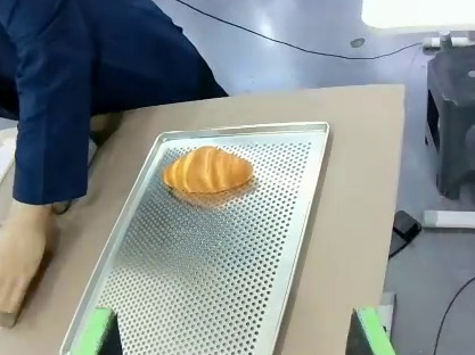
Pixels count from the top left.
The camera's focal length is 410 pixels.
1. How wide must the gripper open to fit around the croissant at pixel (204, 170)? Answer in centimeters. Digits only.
7.2
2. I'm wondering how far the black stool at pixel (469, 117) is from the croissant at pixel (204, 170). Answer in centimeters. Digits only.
90.5
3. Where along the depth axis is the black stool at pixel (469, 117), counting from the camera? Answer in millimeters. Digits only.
1063
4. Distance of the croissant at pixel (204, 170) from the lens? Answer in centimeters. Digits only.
55.9
